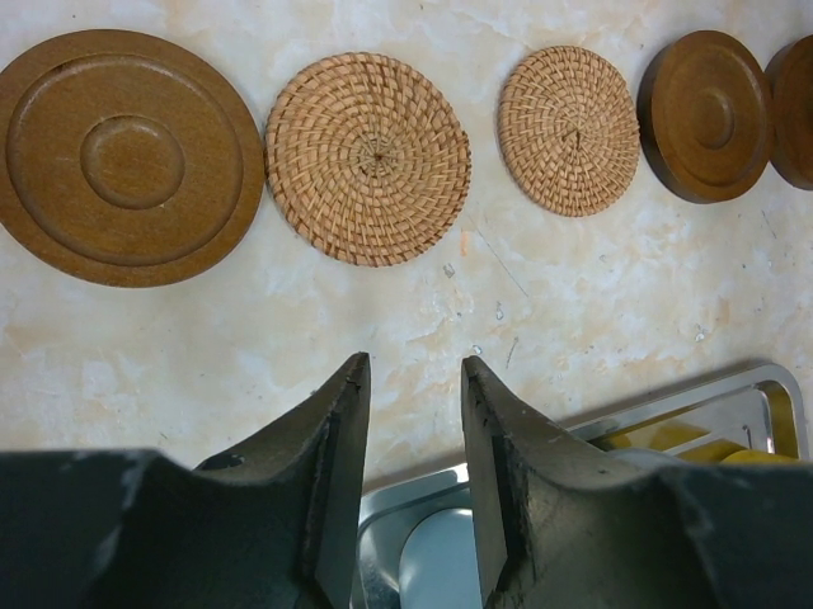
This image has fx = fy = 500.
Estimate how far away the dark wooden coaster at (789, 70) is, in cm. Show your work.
Physical span ≈ 9.3 cm
Edges: (789, 45), (789, 182)
Apparent span = 182 - 45 = 137 px
Distance = focal length * physical span / apparent span = 500 * 9.3 / 137 = 33.9 cm
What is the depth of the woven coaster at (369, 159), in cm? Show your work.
Physical span ≈ 10.5 cm
Edges: (289, 83), (441, 235)
Apparent span = sqrt((441 - 289)^2 + (235 - 83)^2) = 215 px
Distance = focal length * physical span / apparent span = 500 * 10.5 / 215 = 24.4 cm
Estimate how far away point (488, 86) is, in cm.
27.6
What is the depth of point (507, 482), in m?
0.073
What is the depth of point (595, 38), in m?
0.300
